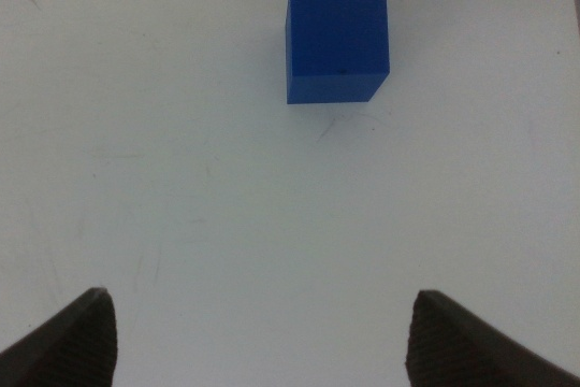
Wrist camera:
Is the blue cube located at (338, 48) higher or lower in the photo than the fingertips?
higher

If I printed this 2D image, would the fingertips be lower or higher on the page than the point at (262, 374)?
higher

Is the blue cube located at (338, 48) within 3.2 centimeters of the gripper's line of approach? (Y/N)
N

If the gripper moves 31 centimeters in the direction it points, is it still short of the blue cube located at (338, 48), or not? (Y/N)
N

